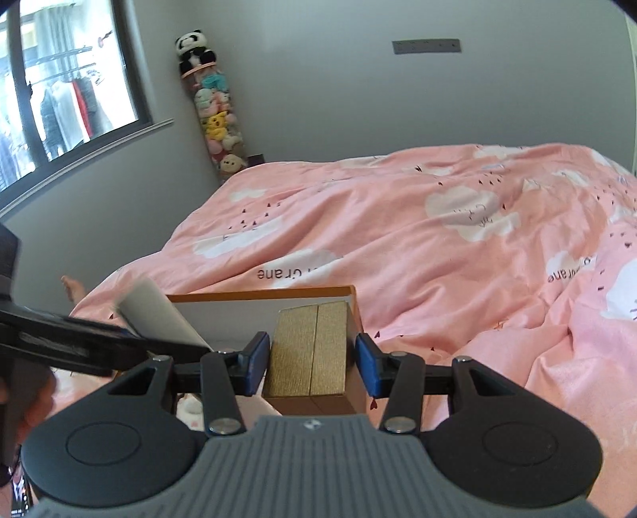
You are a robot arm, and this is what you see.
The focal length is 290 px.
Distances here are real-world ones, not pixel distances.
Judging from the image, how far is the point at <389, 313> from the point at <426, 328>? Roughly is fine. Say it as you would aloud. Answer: seventy-four millimetres
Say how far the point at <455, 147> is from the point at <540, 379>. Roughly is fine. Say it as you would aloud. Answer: nine hundred fifty-four millimetres
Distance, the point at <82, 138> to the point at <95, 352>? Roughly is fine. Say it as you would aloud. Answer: two thousand four hundred fourteen millimetres
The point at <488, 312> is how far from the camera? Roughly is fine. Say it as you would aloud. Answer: three hundred eighty-one millimetres
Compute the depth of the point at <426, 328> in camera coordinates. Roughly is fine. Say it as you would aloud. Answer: three hundred eighty-one millimetres
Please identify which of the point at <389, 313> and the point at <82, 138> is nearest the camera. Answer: the point at <389, 313>
